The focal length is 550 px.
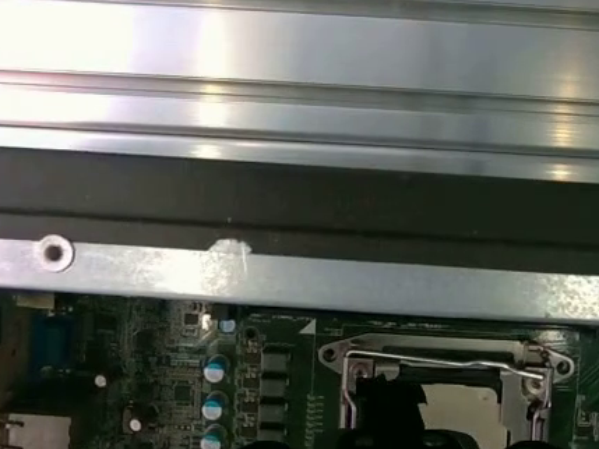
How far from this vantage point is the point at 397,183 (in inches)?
2.77

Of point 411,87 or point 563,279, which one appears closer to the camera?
point 563,279

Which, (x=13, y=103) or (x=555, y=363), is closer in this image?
(x=555, y=363)

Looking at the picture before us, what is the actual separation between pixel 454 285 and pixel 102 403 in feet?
0.672

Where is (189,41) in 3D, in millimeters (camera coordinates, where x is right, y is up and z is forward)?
(-47, 79, 239)

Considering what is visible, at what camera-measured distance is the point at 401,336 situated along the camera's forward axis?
8.86 inches

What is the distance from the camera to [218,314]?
21.4cm

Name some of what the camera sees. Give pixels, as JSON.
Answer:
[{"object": "wire lever", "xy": [447, 363]}]

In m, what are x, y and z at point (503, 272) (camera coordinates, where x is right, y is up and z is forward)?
(0.027, -0.006, 0.071)

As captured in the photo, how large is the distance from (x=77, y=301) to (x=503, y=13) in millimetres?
218

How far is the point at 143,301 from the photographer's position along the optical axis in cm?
23.6

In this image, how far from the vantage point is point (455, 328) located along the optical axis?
22.2 cm

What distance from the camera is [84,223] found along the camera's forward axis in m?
0.076

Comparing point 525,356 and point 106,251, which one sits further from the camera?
point 525,356

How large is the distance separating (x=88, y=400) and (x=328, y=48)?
17.3 centimetres

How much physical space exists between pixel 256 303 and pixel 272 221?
12 millimetres

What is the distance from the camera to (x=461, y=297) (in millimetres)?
72

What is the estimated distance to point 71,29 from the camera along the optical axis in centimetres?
23.8
